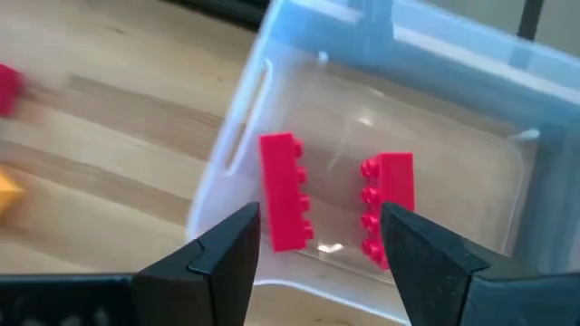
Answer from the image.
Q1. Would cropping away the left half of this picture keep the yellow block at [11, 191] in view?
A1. No.

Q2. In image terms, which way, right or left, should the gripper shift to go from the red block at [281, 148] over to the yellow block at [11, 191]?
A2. Left.

